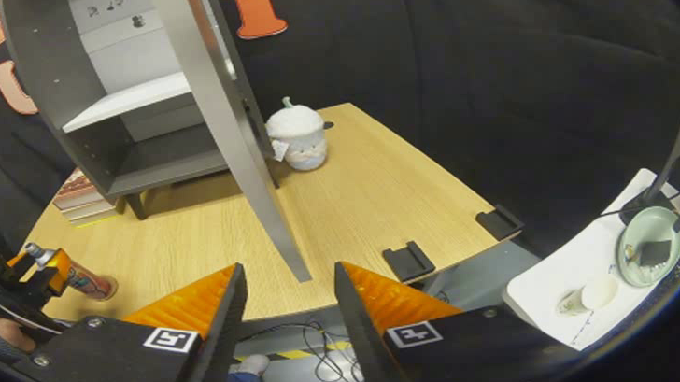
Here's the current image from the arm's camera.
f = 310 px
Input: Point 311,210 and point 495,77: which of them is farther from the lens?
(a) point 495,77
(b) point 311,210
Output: (a)
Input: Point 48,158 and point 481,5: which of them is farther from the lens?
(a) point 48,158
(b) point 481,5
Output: (b)
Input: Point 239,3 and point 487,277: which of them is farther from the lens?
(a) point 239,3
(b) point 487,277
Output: (b)
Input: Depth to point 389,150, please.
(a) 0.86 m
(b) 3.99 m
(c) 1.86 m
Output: (a)
